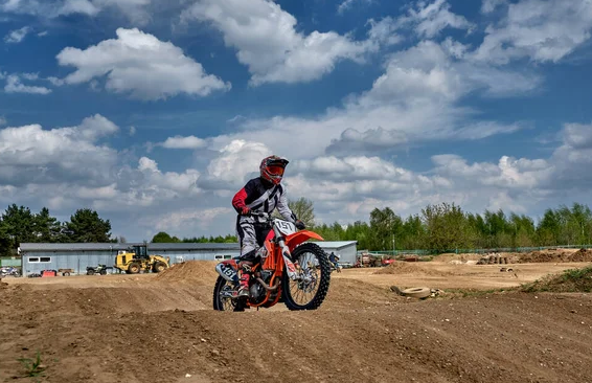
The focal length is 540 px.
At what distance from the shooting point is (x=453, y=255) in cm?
6970

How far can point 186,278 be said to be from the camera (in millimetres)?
34390

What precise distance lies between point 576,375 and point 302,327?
357 centimetres

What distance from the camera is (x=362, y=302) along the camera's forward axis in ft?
62.2

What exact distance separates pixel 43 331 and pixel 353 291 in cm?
1626

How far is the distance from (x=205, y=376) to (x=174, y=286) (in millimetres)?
18665

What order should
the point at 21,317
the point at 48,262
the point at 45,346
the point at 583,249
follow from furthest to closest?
1. the point at 48,262
2. the point at 583,249
3. the point at 21,317
4. the point at 45,346

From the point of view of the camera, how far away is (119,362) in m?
5.54

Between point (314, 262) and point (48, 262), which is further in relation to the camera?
point (48, 262)

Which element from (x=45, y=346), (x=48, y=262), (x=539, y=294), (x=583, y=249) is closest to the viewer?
(x=45, y=346)

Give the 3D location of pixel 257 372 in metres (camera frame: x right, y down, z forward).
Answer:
(-0.40, 1.88, 5.66)

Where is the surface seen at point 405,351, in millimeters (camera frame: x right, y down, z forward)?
(1355, 1978, 6725)

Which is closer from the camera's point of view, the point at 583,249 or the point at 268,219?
the point at 268,219

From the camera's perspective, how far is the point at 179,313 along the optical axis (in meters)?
7.41

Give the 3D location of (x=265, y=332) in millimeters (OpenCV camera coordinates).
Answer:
(-378, 1729, 6679)

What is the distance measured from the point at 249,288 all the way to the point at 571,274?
10.2 m

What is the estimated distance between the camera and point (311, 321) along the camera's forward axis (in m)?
7.27

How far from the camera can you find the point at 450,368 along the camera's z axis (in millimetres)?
6443

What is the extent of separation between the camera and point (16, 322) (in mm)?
7246

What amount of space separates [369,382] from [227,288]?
4955mm

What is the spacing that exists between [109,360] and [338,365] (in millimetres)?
2417

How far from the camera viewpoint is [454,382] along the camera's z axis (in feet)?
20.3

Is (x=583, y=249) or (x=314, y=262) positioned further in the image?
(x=583, y=249)
